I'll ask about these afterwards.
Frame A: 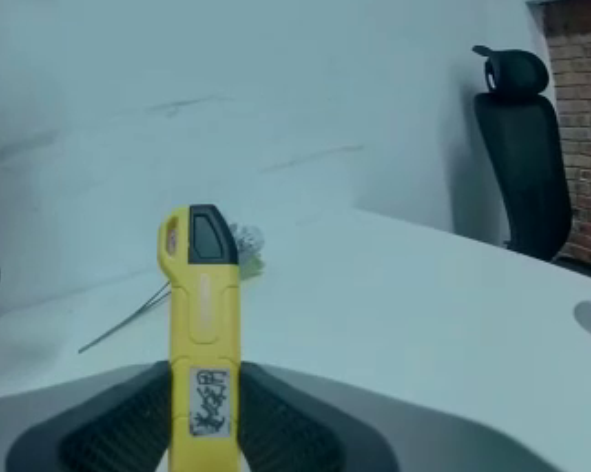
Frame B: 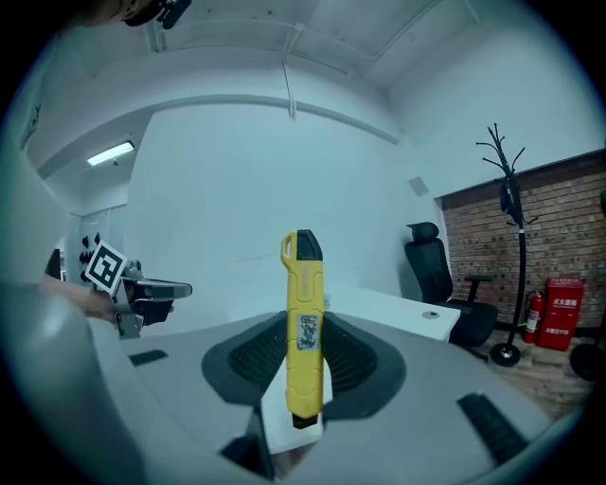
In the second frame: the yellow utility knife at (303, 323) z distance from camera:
0.097 meters.
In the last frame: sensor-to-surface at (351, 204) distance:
0.973 meters.
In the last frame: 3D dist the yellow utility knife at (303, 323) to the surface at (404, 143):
2.127 meters.
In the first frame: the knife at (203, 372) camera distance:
0.097 meters.
